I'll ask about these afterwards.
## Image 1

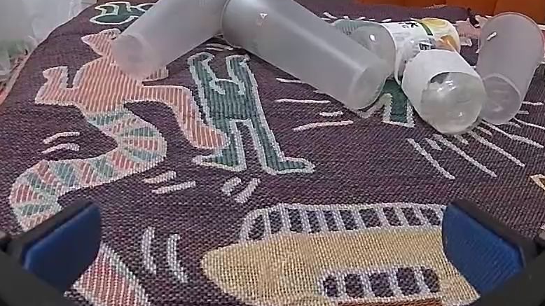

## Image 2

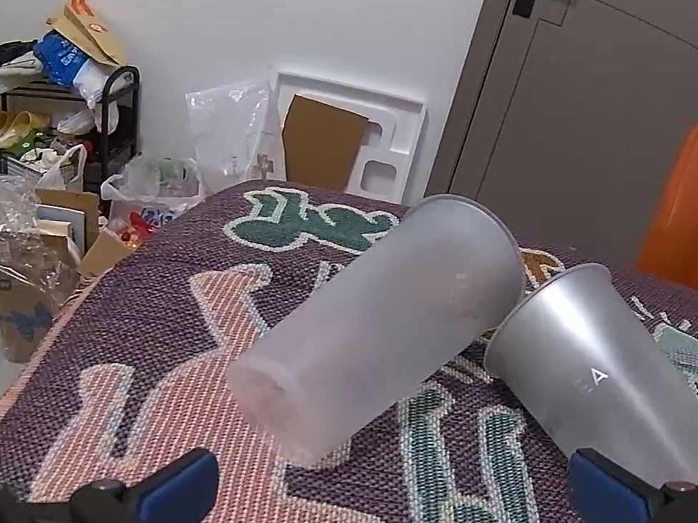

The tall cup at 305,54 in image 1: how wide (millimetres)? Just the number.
65
